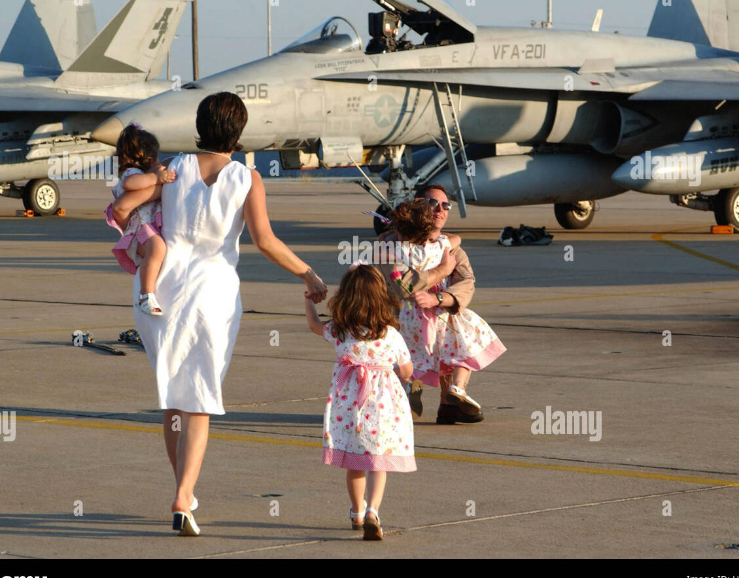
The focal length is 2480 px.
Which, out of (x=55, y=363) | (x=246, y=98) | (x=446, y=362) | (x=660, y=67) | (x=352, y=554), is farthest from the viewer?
(x=660, y=67)

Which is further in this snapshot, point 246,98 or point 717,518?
point 246,98

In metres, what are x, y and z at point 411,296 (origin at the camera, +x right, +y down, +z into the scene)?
(0.25, 0.05, 15.07)

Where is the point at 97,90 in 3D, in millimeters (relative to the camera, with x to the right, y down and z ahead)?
(-6835, -4981, 62189)

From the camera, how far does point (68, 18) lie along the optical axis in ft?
232

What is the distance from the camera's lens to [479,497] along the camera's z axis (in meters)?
11.7

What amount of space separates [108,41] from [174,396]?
5215 centimetres

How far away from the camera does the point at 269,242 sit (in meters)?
11.1

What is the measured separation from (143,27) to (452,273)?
47.5 m

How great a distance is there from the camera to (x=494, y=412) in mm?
16094

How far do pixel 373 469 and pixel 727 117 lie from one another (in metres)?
34.8

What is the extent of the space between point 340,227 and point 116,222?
4106cm

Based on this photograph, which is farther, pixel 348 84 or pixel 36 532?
pixel 348 84

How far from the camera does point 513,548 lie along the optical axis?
32.5 feet

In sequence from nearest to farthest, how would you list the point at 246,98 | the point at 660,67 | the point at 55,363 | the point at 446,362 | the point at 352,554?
the point at 352,554 < the point at 446,362 < the point at 55,363 < the point at 246,98 < the point at 660,67

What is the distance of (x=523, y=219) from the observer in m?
60.7

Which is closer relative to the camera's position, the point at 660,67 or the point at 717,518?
the point at 717,518

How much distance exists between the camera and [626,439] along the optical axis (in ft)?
46.9

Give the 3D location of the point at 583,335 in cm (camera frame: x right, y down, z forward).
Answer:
(198, 43, 2286)

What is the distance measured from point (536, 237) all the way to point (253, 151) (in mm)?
5377

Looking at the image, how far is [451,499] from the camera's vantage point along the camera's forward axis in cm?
1166

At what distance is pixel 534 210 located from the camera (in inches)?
2723

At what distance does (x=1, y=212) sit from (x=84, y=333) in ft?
145
